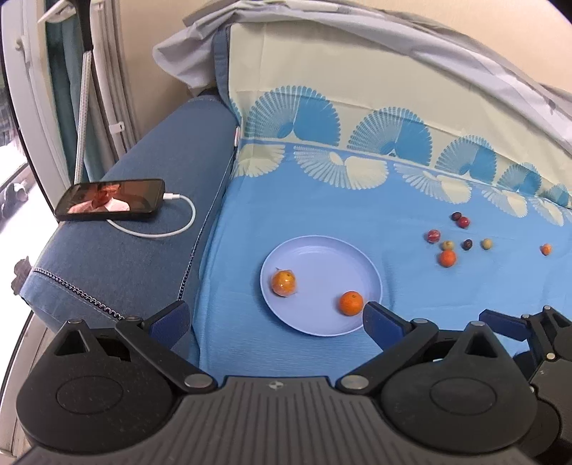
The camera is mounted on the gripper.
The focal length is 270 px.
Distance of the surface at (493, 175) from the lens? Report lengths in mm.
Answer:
708 mm.
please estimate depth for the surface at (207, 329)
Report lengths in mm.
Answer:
359 mm.
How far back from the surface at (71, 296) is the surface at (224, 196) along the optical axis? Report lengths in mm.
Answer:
385 mm.
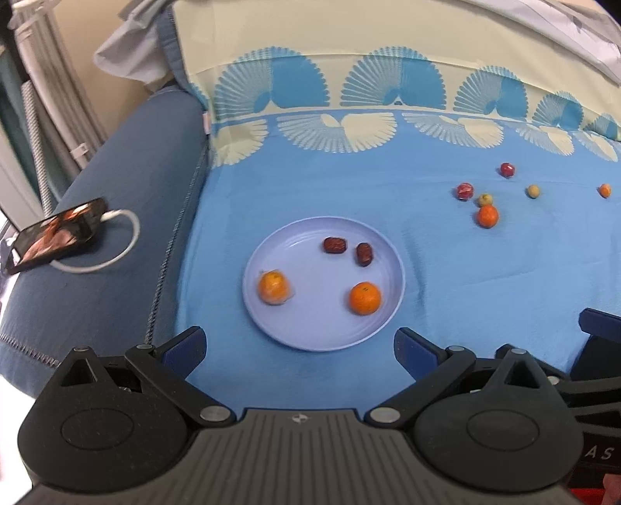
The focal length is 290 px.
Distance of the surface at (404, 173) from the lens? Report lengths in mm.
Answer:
502 mm.
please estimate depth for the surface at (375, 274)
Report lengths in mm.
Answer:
370 mm.
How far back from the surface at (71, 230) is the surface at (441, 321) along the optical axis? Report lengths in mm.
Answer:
70 mm.
